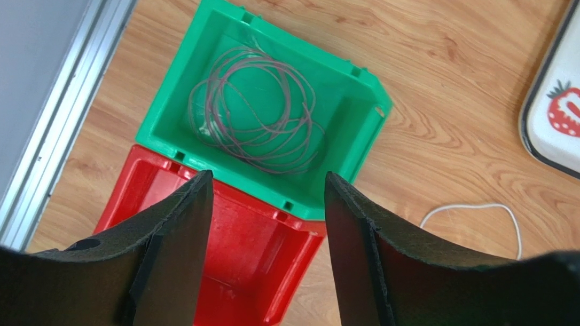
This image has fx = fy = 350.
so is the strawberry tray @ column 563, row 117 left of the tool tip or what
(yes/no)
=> no
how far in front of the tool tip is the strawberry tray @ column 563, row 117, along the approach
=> about 6.4 in
